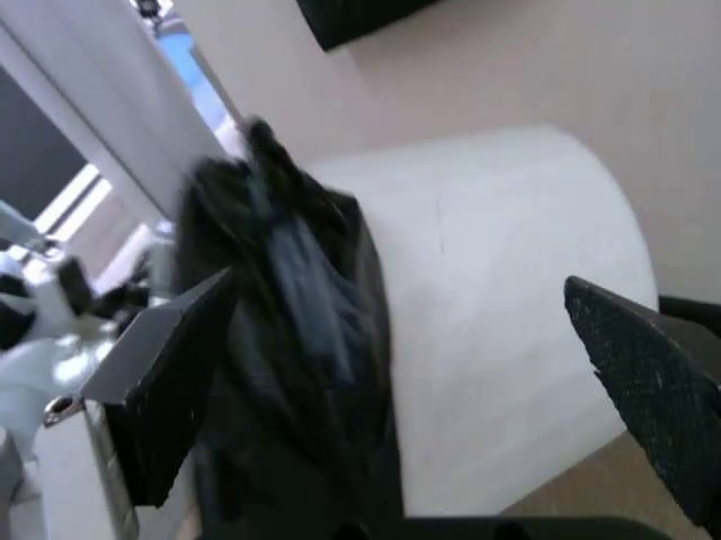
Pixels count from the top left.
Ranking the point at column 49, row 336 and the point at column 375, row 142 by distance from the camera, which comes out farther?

The point at column 375, row 142.

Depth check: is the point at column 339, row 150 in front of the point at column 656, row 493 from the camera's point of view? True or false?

False.

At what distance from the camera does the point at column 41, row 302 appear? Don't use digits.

Thirty-three centimetres.

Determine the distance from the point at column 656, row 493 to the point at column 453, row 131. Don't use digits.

Thirty-nine centimetres.

